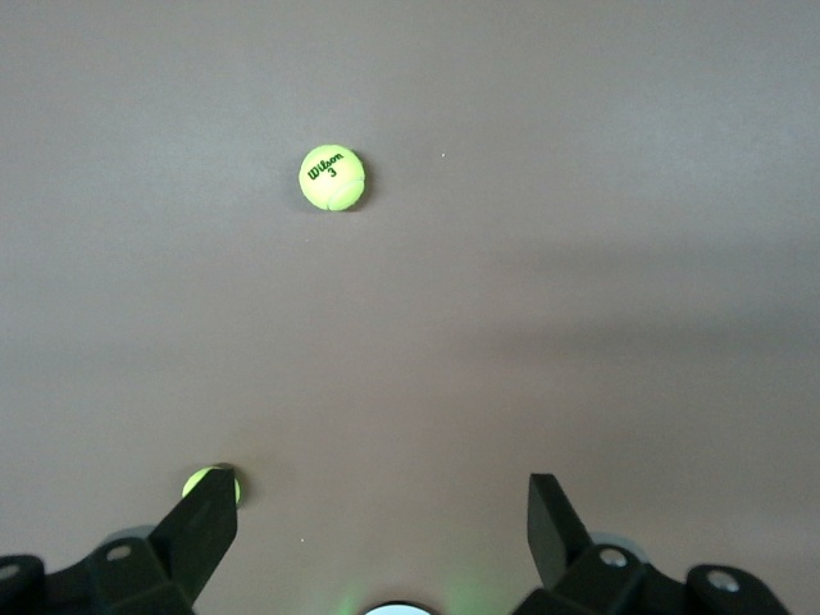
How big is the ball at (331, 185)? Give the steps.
Actual span ≈ 6.6 cm
Edges: (331, 145), (331, 210)
Span in pixels = 210 - 145 = 65 px
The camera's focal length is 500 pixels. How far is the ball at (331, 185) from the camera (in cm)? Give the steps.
Depth = focal length · actual span / span in pixels = 500 · 6.6 / 65 = 50.8 cm
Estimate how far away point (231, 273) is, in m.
0.588
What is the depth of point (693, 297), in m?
0.581
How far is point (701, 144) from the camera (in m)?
0.545
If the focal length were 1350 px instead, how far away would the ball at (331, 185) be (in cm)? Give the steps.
Depth = focal length · actual span / span in pixels = 1350 · 6.6 / 65 = 137.1 cm
